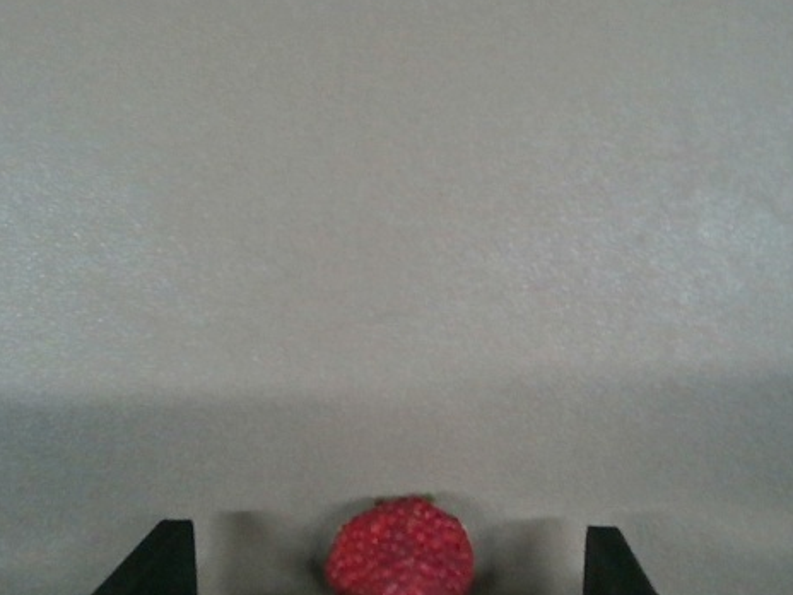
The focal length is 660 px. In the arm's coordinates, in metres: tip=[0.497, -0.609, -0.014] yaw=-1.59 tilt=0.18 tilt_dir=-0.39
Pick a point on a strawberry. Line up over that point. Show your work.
Strawberry: pixel (399, 568)
Where the gripper would land: (391, 563)
Gap right in the image ~ 0.002 m
Gap up in the image ~ 0.007 m
Image right, in the arm's axes = (cos(yaw), sin(yaw)) = (cos(-1.59), sin(-1.59)) = (-0.019, -1.000)
Image up, in the arm's axes = (-sin(yaw), cos(yaw)) = (1.000, -0.019)
Move = gap right * image right + gap up * image up = 0.002 * (-0.019, -1.000) + 0.007 * (1.000, -0.019) = (0.007, -0.002) m
New position = tip + move = (0.497, -0.609) + (0.007, -0.002) = (0.504, -0.611) m
Length of the move = sqrt(0.007**2 + (-0.002)**2) = 0.007 m
Lined up already (within 0.02 m)? 0.007 < 0.02, so yes
